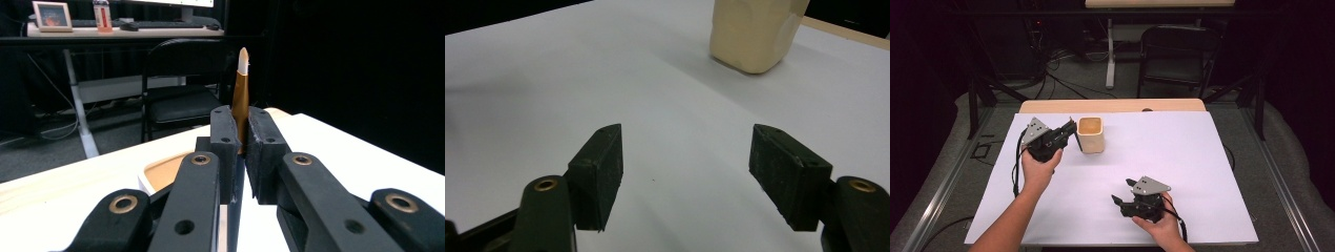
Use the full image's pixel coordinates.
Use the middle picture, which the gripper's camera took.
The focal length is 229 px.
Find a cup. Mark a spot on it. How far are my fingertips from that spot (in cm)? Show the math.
Where the fingertips would meet: pixel (685, 138), depth ≈ 11.2 cm
Cup: pixel (754, 31), depth ≈ 23.2 cm
Forward = object depth - fingertip depth = 23.2 - 11.2 = 12.0 cm
Right of the fingertips ≈ 8.0 cm
Down from the fingertips ≈ -10.2 cm
Distance = √(forward² + right² + down²) = √(12.0² + 8.0² + (-10.2)²) = 17.7 cm
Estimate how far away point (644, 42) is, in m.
0.334
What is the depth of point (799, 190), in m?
0.070
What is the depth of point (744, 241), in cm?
14.4
